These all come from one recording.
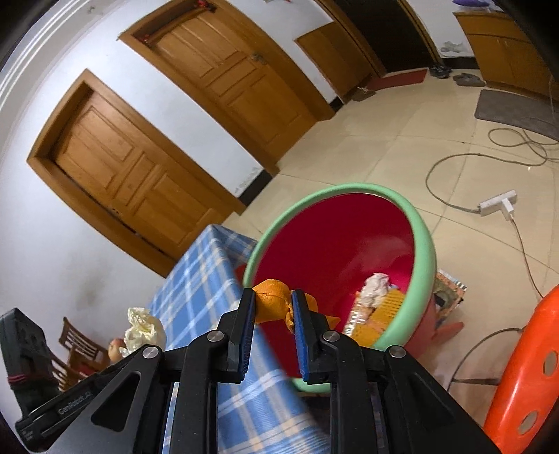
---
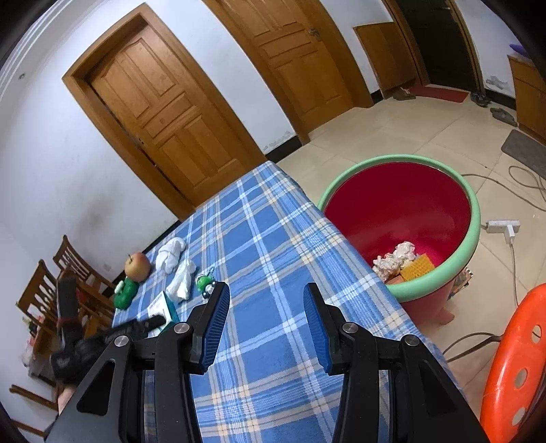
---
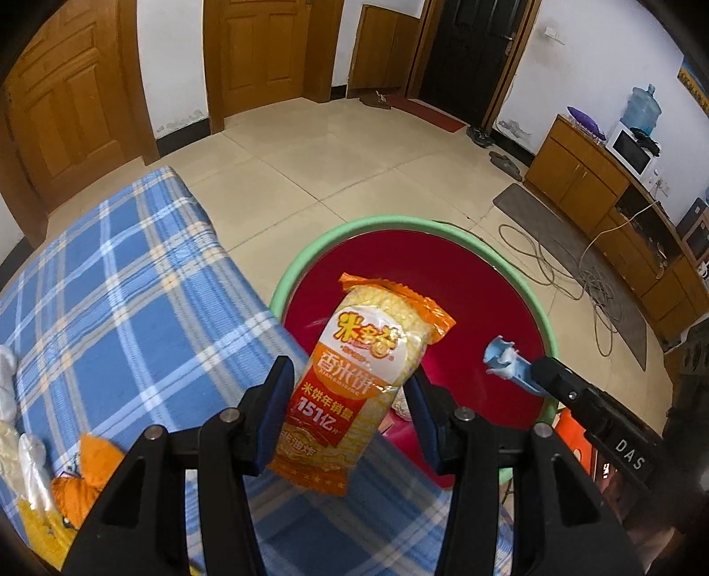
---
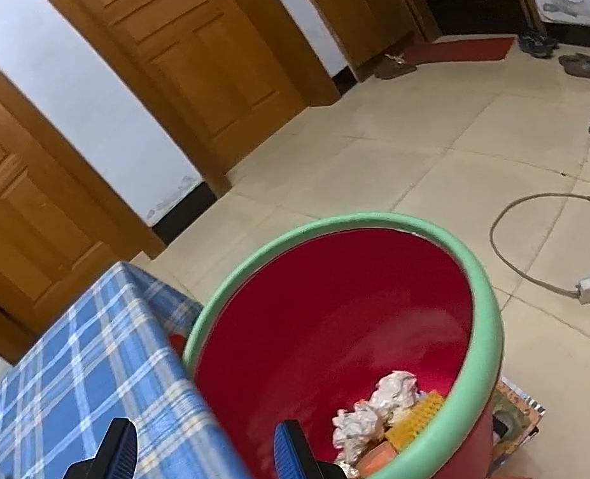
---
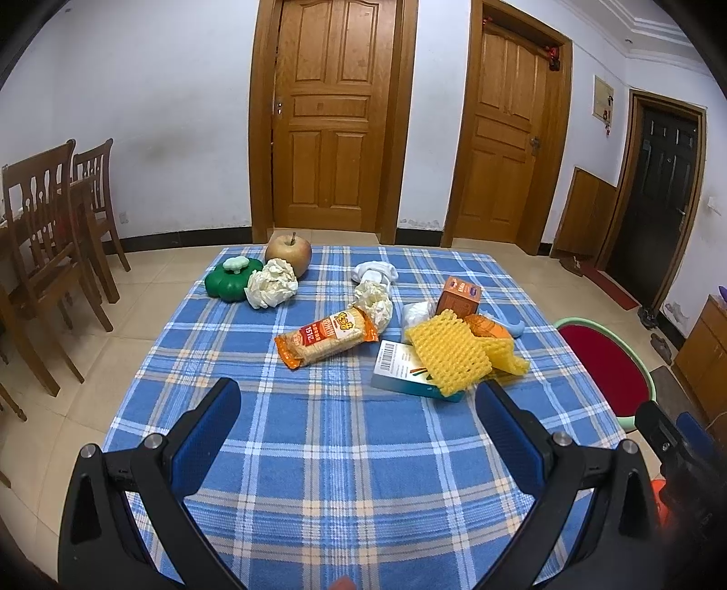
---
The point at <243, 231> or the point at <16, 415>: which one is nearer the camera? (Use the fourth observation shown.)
point at <16, 415>
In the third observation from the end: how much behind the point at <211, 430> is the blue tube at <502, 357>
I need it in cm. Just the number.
8.2
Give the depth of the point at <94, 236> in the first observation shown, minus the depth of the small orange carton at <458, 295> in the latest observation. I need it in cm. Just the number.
103.9
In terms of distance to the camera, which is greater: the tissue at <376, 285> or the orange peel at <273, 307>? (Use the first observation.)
tissue
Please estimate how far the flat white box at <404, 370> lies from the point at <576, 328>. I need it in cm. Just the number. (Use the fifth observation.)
39.2
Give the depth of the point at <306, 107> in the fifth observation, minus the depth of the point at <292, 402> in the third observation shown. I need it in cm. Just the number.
145.9
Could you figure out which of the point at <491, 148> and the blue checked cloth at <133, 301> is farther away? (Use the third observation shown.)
point at <491, 148>
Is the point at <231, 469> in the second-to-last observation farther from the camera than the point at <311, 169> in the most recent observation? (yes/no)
no
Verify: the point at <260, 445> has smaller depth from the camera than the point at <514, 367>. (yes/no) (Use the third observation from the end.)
yes
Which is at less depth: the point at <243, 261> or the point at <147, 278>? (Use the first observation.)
point at <243, 261>
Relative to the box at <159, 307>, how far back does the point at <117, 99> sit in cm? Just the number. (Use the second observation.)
99.3
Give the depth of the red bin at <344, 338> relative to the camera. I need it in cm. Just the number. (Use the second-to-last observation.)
40.1
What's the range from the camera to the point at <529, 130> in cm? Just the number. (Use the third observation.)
154.1
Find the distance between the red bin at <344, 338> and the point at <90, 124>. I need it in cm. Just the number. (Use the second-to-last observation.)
158.5
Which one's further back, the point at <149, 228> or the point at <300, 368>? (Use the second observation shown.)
point at <149, 228>
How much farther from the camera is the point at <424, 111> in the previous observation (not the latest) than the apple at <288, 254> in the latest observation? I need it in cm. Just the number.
128.1
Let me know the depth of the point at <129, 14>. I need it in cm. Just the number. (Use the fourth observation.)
167.5
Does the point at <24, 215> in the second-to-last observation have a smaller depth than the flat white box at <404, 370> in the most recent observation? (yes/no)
no
